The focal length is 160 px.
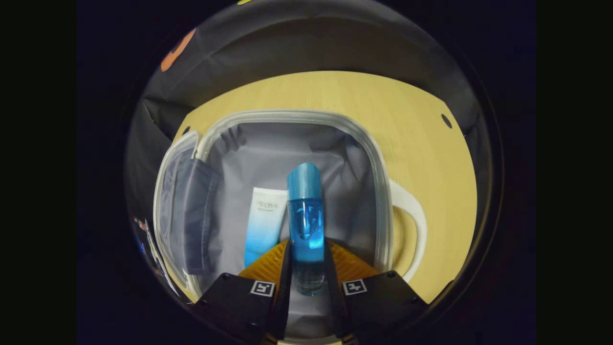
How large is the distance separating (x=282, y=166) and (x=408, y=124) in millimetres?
254

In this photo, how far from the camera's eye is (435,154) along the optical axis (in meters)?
0.195

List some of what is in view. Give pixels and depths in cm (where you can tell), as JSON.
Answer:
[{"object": "blue bottle", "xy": [305, 225], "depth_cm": 14.6}, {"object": "tube", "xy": [263, 220], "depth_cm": 17.9}, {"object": "open suitcase", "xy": [378, 191]}]

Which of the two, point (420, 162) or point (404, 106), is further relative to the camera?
point (404, 106)

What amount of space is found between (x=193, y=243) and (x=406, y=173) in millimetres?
335

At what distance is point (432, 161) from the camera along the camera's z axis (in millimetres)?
190

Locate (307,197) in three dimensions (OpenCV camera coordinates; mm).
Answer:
(-2, 26, 151)

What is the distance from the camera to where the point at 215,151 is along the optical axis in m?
0.205

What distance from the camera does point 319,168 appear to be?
0.196 meters

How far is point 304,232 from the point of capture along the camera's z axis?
0.476ft

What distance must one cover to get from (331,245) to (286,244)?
5.0cm

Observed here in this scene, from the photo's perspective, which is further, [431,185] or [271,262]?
[431,185]

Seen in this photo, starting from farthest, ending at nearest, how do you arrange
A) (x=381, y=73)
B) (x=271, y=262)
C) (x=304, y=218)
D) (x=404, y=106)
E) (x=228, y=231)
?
(x=381, y=73), (x=404, y=106), (x=228, y=231), (x=304, y=218), (x=271, y=262)

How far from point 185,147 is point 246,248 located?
27.9 cm

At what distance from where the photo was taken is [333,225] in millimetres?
168

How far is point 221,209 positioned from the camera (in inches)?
7.87

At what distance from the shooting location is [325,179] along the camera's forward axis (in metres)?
0.188

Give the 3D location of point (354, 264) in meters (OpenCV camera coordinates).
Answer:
(0.037, 0.082, 0.097)
